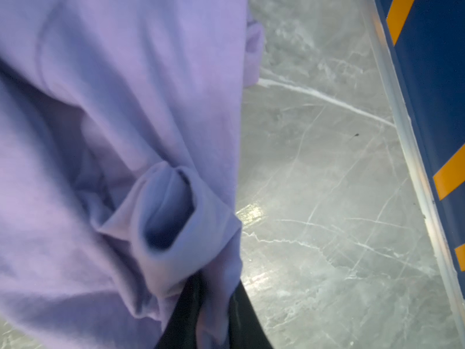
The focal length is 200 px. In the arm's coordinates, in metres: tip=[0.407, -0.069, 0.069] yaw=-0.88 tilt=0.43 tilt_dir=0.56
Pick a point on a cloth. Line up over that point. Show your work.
Cloth: pixel (92, 121)
Spot straight below the gripper: (212, 280)
Offset right in the picture ≈ -0.058 m
Offset up in the picture ≈ 0.073 m
Picture right, in the arm's axes = (cos(yaw), sin(yaw)) = (cos(-0.88), sin(-0.88)) = (0.637, -0.771)
Picture up, in the arm's axes = (-sin(yaw), cos(yaw)) = (0.771, 0.637)
Move = offset right × picture right + offset up × picture up = -0.058 × (0.637, -0.771) + 0.073 × (0.771, 0.637) = (0.019, 0.091) m
Goal = tip + move = (0.407, -0.069) + (0.019, 0.091) = (0.426, 0.022) m
Length of the move = √(0.019² + 0.091²) = 0.093 m
Lined up before moving (within 0.02 m)? 0.093 ≥ 0.02, so no
